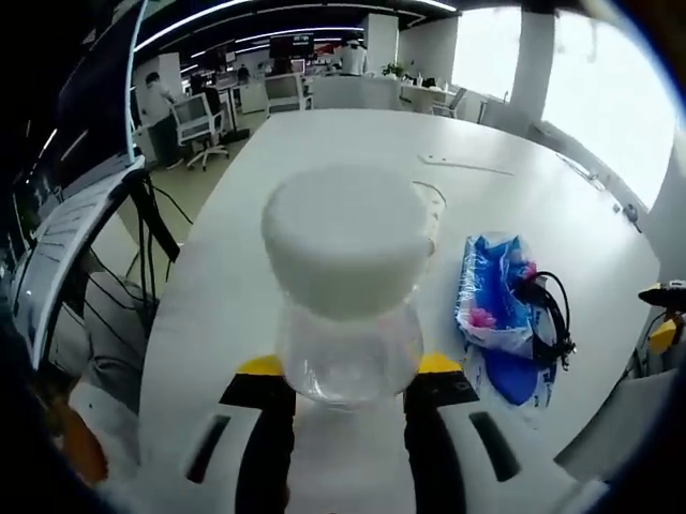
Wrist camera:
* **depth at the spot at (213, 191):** 15 inches
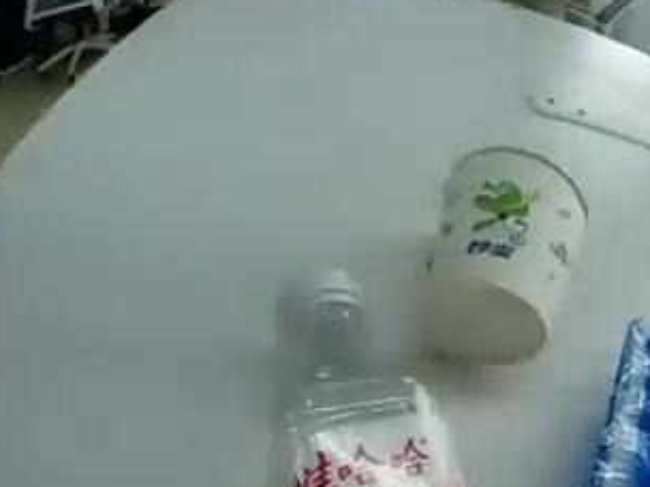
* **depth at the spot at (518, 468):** 6 inches
